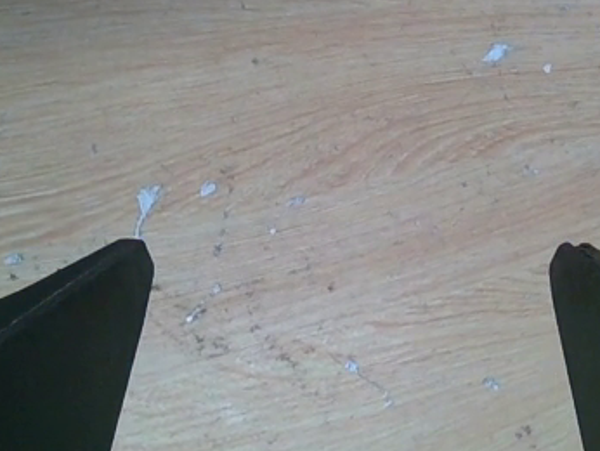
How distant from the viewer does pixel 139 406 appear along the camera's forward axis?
28.0cm

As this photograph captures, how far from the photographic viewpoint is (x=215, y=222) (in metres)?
0.281

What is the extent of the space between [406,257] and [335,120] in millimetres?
75

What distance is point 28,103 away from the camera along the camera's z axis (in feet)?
0.809

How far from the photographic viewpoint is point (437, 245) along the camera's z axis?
32.8 centimetres

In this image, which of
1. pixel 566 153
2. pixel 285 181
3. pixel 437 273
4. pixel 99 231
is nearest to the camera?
pixel 99 231

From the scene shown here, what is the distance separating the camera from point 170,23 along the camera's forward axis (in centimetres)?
26.2

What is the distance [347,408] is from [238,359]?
0.061 m

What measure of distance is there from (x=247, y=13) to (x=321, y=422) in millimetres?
183

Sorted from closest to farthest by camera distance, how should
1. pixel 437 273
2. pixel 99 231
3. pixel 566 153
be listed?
pixel 99 231 → pixel 437 273 → pixel 566 153

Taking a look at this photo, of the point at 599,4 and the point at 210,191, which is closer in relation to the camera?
the point at 210,191

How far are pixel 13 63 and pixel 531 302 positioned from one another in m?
0.271

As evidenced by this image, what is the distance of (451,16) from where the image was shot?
0.313 m

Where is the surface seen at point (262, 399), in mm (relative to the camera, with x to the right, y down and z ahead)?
(-16, 75, 302)

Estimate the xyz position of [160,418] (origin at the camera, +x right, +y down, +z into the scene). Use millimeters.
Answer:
(-56, 78, 285)

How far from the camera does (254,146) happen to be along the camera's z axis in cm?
28.3

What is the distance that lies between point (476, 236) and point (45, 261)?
0.198 m

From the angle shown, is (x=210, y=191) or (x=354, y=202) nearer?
(x=210, y=191)

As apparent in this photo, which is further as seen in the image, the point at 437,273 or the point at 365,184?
the point at 437,273

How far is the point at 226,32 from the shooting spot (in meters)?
0.271

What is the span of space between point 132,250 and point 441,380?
236 mm

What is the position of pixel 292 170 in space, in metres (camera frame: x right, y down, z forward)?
(-0.003, -0.024, 0.291)

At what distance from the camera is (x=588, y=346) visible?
12.3 centimetres
